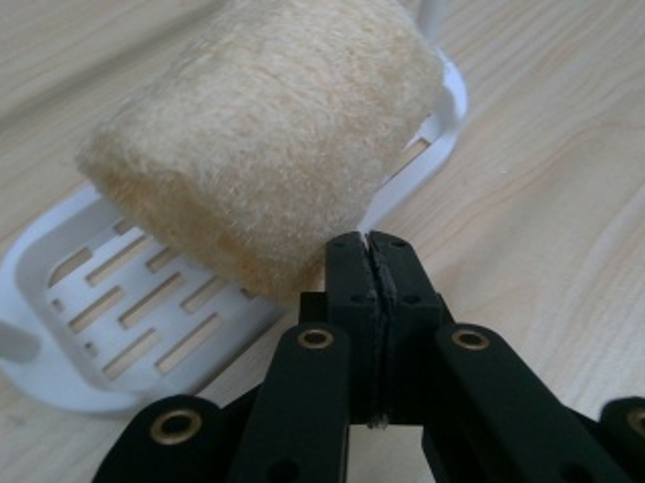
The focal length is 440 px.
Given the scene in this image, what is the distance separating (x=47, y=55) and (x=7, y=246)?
0.284 ft

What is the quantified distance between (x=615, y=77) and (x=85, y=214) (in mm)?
207

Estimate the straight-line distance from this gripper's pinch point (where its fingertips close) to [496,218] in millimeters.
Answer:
62

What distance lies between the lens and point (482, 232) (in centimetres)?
14.6

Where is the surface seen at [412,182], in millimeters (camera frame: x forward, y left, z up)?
(150, -31, 20)

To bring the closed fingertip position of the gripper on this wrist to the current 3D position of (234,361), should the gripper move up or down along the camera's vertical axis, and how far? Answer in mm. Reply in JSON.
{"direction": "down", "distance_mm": 27}

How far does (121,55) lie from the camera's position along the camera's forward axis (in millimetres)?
179

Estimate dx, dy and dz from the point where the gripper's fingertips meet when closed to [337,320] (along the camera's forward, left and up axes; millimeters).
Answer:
(-36, 8, -7)

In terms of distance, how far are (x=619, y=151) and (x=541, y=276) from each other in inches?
2.55

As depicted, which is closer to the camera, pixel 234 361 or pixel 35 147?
pixel 234 361

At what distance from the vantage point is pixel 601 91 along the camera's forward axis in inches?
6.88

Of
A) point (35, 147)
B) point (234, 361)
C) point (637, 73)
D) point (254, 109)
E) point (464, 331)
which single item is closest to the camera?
point (464, 331)

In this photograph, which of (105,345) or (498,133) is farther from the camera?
(498,133)

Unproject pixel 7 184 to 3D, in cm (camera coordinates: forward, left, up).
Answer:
(15.2, 11.0, 2.0)

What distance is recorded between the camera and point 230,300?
0.132 m

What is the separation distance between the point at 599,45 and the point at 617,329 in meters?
0.128

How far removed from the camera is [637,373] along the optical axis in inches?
4.98

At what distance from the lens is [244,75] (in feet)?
0.312

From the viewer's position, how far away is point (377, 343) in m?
0.079

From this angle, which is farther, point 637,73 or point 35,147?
point 637,73

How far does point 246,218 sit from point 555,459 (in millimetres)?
73

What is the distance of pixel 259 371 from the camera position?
4.93 inches

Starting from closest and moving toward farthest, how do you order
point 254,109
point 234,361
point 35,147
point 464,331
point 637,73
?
1. point 464,331
2. point 254,109
3. point 234,361
4. point 35,147
5. point 637,73

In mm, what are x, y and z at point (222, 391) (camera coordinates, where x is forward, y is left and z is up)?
(123, 28, -42)

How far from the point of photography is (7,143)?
159 millimetres

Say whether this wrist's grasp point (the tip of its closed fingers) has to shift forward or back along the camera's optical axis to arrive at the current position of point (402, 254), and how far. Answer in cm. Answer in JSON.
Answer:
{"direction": "back", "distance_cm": 2.0}

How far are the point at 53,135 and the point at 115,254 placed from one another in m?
0.059
